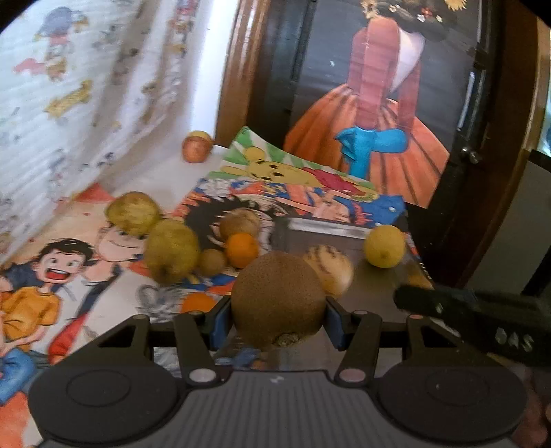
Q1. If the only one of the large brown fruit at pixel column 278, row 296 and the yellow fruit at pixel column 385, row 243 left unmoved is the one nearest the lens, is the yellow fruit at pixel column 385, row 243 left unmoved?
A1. No.

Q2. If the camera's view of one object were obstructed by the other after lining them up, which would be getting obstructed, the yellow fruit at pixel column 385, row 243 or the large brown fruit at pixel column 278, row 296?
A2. The yellow fruit.

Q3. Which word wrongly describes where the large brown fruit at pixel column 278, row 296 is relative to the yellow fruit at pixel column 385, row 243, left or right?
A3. Right.

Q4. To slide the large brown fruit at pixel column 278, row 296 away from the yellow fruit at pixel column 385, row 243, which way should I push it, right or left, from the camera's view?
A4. Left.

